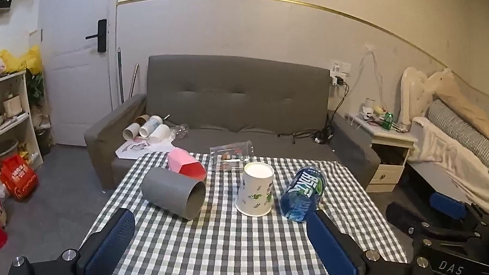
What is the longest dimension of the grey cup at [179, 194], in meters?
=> Roughly 0.12 meters at its longest.
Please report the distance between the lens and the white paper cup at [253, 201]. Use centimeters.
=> I'd say 36 centimeters.
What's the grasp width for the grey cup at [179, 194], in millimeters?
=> Maybe 65 millimeters.
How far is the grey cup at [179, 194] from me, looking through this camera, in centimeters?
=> 33 centimeters from the camera.
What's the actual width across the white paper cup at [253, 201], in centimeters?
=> I'd say 6 centimeters.
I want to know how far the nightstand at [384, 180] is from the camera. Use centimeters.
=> Looks like 116 centimeters.
